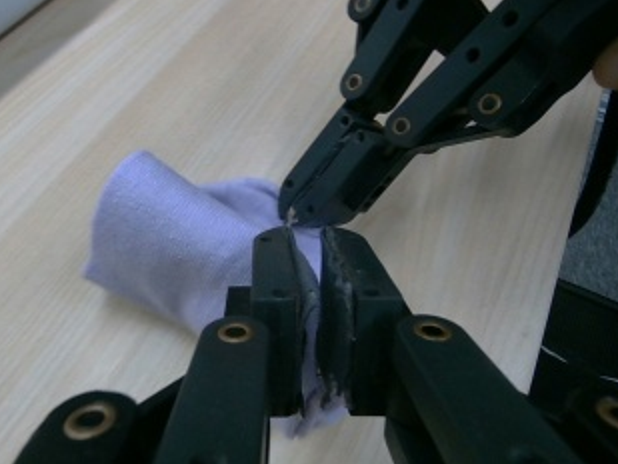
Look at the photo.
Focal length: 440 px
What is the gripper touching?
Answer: It is gripping a piece of soft purple fabric.
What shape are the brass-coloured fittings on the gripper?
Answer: They are round rings with a hole in the middle.
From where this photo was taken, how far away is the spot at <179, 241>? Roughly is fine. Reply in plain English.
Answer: In camera coordinates, the spot at <179, 241> has a depth of 10cm.
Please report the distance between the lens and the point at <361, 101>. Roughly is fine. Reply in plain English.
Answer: The depth of the point at <361, 101> is 13cm.
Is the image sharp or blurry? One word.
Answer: Blurry
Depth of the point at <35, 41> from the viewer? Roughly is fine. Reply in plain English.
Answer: The point at <35, 41> lies at roughly 21cm from the camera.
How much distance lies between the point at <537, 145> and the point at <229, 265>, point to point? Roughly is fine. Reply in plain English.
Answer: Between the point at <537, 145> and the point at <229, 265>, the distance is 16cm.
